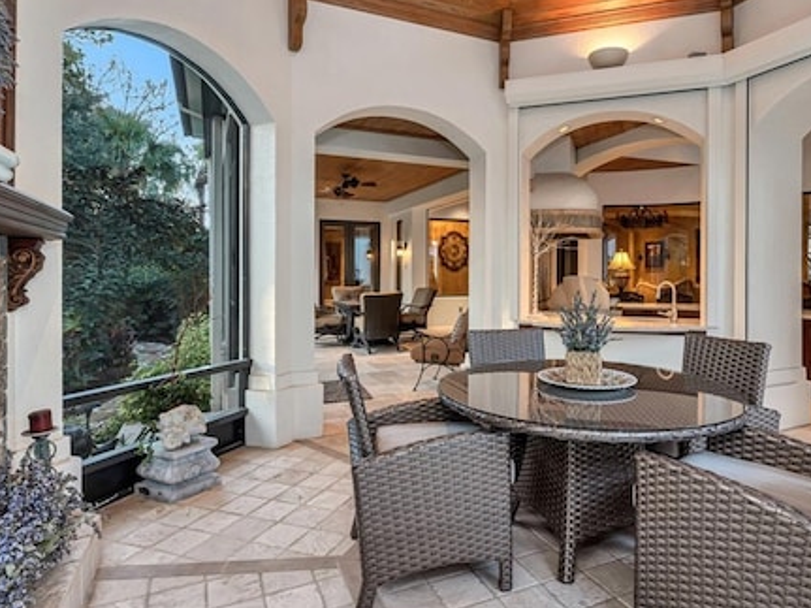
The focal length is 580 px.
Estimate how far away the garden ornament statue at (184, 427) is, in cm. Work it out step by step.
Edges: (157, 427), (206, 427)
True size ≈ 28.7 cm
Size in the image = 206 - 157 = 49 px
Distance = focal length × true size / size in the image = 580 × 28.7 / 49 = 339.7 cm
